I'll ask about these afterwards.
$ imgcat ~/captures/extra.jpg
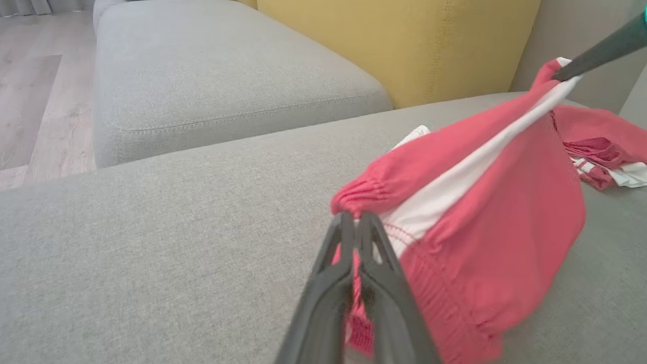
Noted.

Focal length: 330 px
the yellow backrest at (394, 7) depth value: 70.3 centimetres
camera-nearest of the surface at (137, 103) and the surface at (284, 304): the surface at (284, 304)
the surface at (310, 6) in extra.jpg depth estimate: 103.5 centimetres
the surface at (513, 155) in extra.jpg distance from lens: 16.3 centimetres
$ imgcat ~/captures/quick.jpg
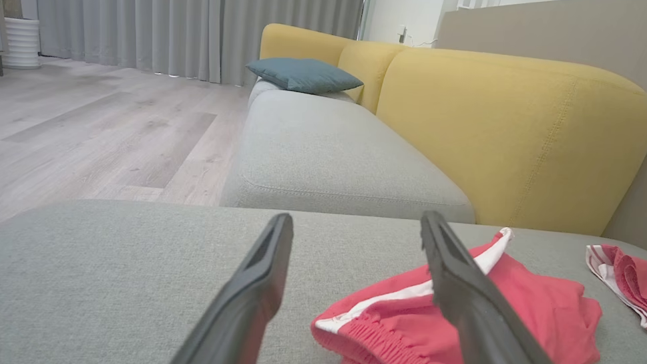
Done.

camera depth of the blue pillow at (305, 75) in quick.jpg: 170.0 centimetres
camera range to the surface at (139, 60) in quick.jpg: 345.6 centimetres
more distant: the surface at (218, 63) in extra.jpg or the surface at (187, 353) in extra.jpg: the surface at (218, 63) in extra.jpg
